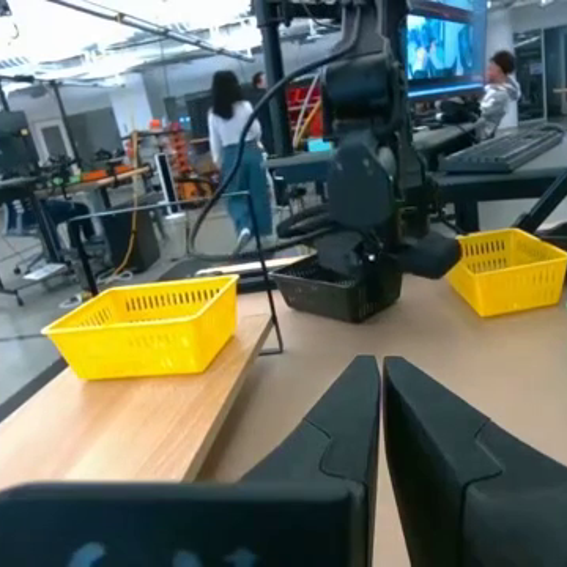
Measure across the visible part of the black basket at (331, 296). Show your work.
Actual size ~ 18.4 cm
Edges: (279, 287), (398, 292)
Size in pixels = sqrt((398 - 279)**2 + (292 - 287)**2) = 119 px
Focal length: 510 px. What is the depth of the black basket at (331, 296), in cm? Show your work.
Distance from the camera = focal length * actual size / size in pixels = 510 * 18.4 / 119 = 78.9 cm
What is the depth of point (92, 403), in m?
0.491
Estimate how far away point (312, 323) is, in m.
0.728
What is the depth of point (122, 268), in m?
3.443
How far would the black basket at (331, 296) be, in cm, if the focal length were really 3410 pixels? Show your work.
Distance from the camera = focal length * actual size / size in pixels = 3410 * 18.4 / 119 = 527.3 cm
